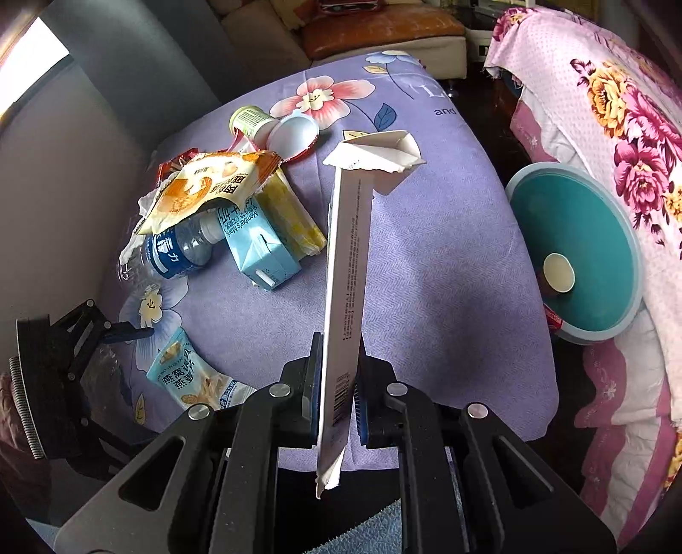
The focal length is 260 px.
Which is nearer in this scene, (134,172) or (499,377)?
(499,377)

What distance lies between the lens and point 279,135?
0.912ft

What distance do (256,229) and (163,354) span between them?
160mm

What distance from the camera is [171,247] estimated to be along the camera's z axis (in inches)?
8.57

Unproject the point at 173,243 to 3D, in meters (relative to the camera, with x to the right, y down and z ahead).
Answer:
(-0.158, -0.031, 0.217)

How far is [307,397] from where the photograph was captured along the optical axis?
0.076 meters

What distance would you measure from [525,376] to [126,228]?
2.022 feet

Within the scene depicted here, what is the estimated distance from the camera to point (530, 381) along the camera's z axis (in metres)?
0.139

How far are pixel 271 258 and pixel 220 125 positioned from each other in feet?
1.236

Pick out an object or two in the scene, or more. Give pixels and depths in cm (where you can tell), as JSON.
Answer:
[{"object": "teal round lid", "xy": [579, 252]}, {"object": "yogurt cup", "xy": [251, 123], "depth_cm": 27.1}, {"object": "orange snack bag", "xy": [209, 187], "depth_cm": 19.9}, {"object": "flattened white carton", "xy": [348, 272], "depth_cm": 7.5}, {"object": "brown sofa cushion", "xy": [379, 30]}]

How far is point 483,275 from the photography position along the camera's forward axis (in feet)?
0.585

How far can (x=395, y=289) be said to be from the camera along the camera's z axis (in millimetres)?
197

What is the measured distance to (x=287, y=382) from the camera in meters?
0.084

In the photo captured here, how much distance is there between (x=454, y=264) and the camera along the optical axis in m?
0.188

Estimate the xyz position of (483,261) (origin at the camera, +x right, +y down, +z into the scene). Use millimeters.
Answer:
(114, -11, 182)

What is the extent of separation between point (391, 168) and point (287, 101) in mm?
397

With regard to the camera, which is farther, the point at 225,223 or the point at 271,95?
the point at 271,95

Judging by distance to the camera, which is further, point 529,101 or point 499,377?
point 529,101
